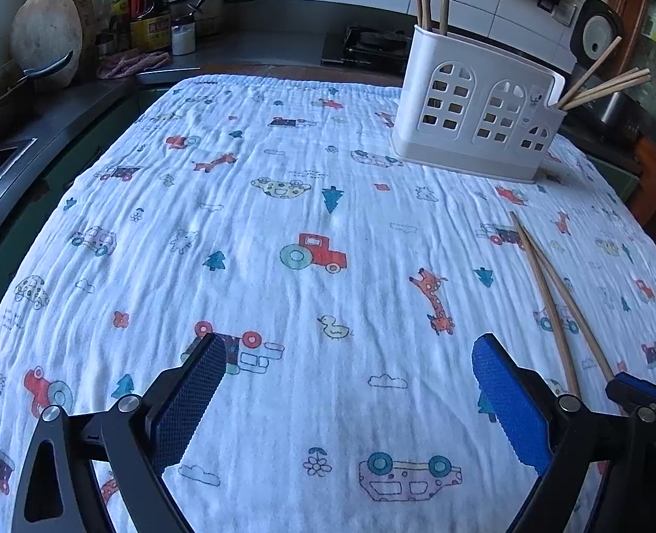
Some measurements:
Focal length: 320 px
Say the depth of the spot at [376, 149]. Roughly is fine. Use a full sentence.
The camera depth at the spot at [376, 149] is 13 in.
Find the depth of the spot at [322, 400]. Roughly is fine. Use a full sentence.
The spot at [322, 400] sits 6 in from the camera.
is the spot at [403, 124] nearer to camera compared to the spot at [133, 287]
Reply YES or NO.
NO
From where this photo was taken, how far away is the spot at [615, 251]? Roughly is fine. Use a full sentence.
The spot at [615, 251] sits 10 in from the camera.
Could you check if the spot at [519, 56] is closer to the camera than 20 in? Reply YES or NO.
YES
